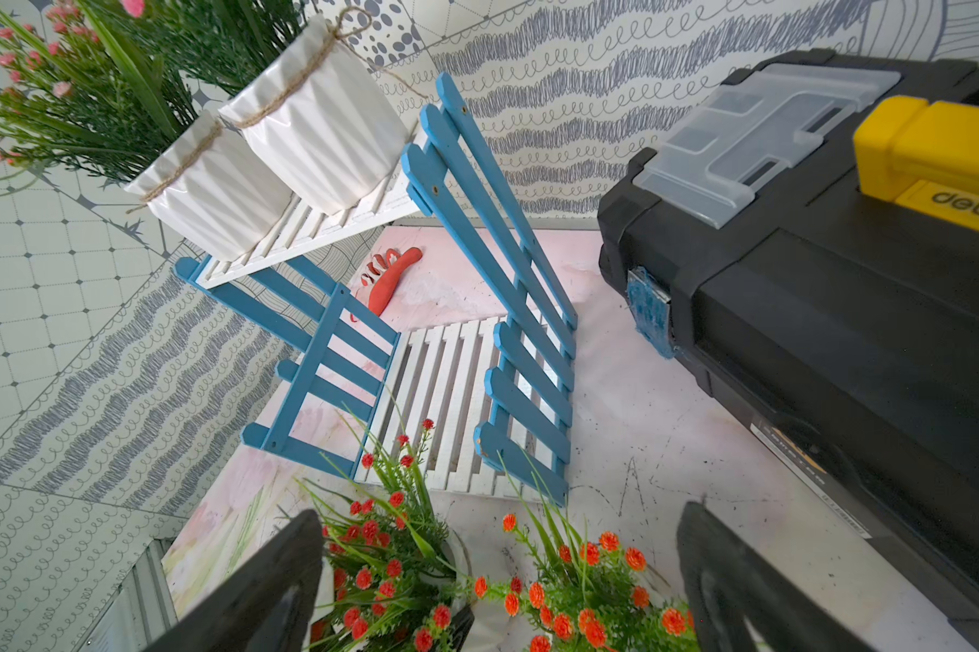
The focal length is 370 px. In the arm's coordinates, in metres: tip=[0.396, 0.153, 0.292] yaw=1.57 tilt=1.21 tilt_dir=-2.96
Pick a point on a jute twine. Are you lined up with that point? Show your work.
Jute twine: pixel (338, 37)
Where the gripper would land, going straight down: (616, 593)
Gap right in the image ≈ -0.071 m
Gap up in the image ≈ 0.244 m
Image right, in the arm's axes = (cos(yaw), sin(yaw)) = (cos(1.57), sin(1.57)) = (0.001, 1.000)
Image up, in the arm's axes = (-sin(yaw), cos(yaw)) = (-1.000, 0.001)
Move = gap right * image right + gap up * image up = -0.071 * (0.001, 1.000) + 0.244 * (-1.000, 0.001) = (-0.244, -0.071) m
Target = tip + move = (0.396, 0.153) + (-0.244, -0.071) = (0.152, 0.082) m
Distance to move = sqrt((-0.244)^2 + (-0.071)^2) = 0.254 m
Lined up (within 0.02 m)? 0.254 >= 0.02, so no
